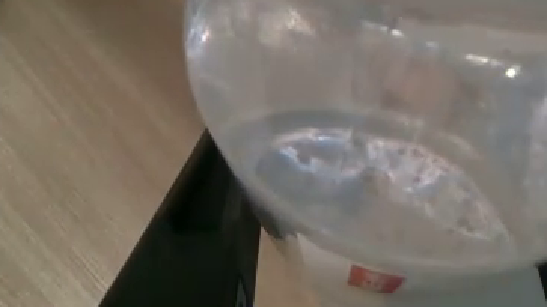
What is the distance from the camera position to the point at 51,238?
0.35 metres

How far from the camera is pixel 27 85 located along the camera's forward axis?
15.23 inches

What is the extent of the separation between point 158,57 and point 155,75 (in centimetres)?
2.2

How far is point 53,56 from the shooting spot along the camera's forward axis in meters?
0.41

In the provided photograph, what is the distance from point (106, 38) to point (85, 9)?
0.107 feet

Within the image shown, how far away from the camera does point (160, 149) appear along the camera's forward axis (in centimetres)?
41.2

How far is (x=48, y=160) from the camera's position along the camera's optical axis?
36.9 centimetres

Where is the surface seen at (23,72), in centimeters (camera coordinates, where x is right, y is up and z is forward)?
(-18.4, 6.1, 39.0)

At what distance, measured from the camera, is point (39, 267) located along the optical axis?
0.34 meters

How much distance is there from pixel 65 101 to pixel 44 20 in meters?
0.08

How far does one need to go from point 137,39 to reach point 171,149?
0.11m

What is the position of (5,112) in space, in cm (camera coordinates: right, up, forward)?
(-18.5, 3.0, 37.1)

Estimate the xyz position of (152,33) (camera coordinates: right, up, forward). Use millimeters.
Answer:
(-109, 111, 464)

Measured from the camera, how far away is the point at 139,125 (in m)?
0.41

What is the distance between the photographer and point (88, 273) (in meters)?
0.35

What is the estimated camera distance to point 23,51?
39.8cm
